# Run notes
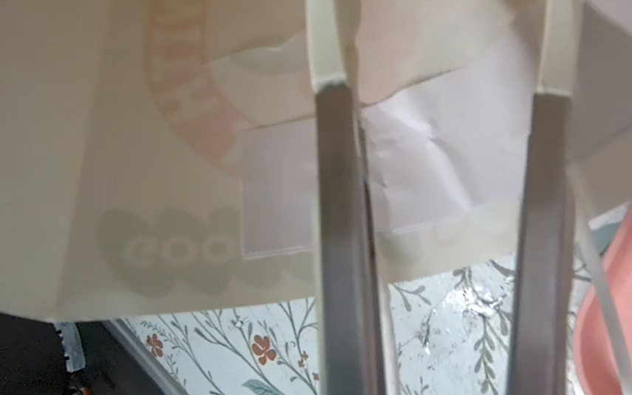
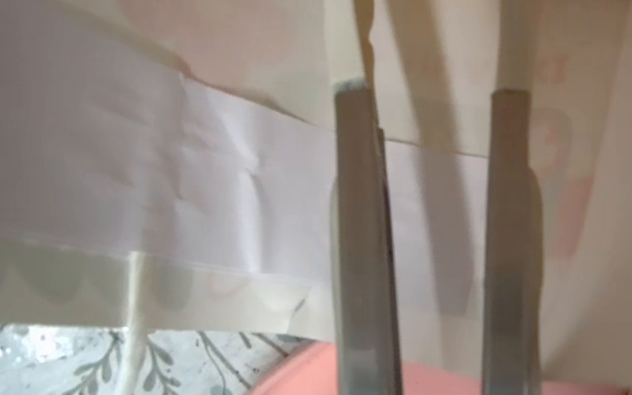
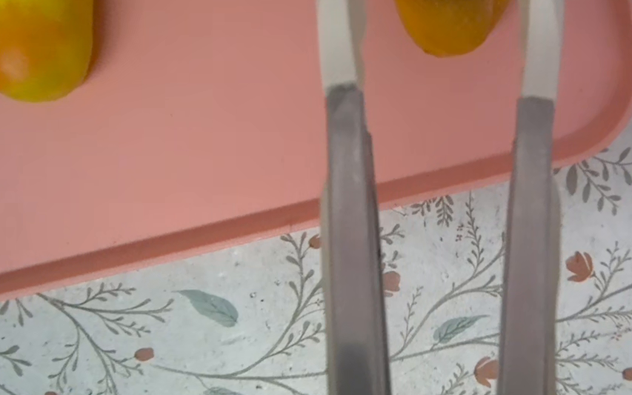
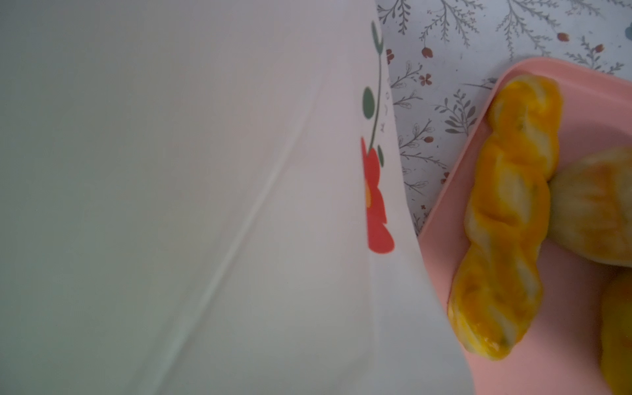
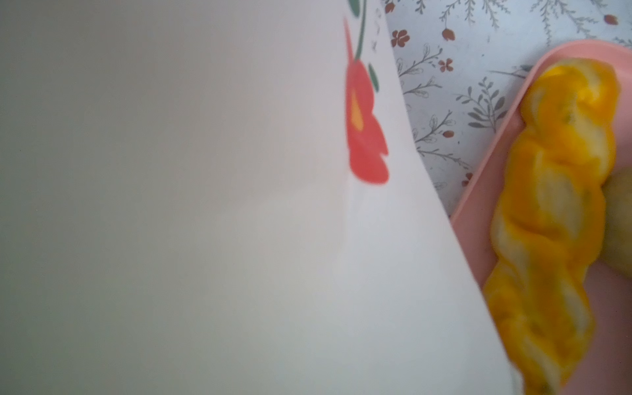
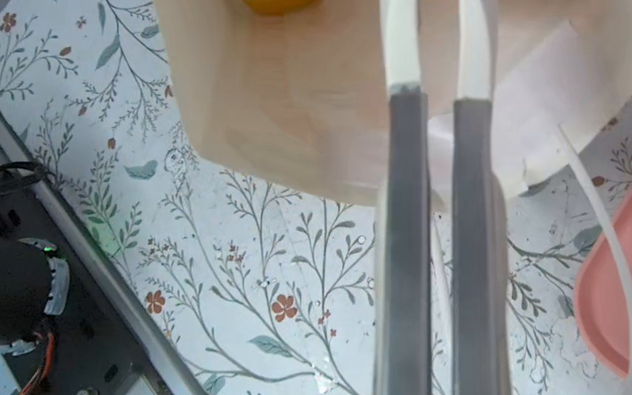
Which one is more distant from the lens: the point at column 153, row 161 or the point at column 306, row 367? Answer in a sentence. The farther one is the point at column 153, row 161.
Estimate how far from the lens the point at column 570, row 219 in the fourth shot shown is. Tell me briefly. Somewhere near 14.9 centimeters.
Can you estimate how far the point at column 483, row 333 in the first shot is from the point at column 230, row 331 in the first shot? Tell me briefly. Around 15.2 centimeters.
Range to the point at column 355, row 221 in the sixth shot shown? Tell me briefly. About 30.7 centimeters.
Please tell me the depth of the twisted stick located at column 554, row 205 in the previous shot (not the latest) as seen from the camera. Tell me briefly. Depth: 12.9 centimeters.
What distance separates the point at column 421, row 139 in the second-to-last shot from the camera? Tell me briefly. About 17.8 centimeters from the camera.
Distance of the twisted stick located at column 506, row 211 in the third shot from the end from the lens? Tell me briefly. About 16.2 centimeters from the camera.
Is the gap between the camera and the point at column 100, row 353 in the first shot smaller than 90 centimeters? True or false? True
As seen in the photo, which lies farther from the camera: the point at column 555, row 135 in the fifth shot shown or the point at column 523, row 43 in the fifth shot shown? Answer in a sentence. The point at column 523, row 43 in the fifth shot shown is more distant.
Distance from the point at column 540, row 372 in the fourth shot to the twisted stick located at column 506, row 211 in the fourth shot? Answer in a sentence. They're about 11.8 centimeters apart.
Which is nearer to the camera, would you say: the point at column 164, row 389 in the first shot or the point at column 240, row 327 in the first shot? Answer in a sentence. The closer one is the point at column 240, row 327 in the first shot.
